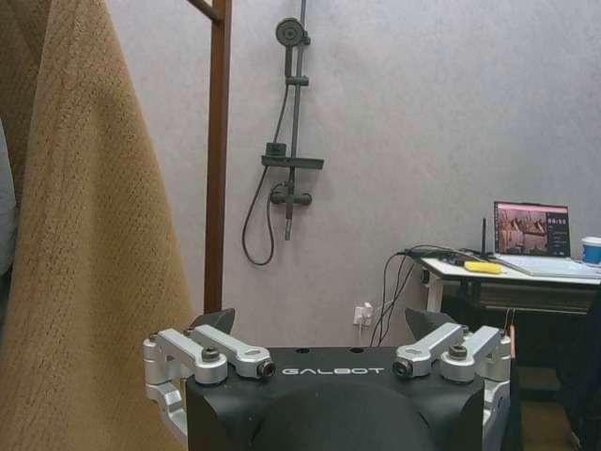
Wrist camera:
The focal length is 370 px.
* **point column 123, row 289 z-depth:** 1 foot
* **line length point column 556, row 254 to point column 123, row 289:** 6 feet
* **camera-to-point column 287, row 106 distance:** 6 feet
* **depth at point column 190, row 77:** 6 feet
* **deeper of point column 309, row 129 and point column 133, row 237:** point column 309, row 129
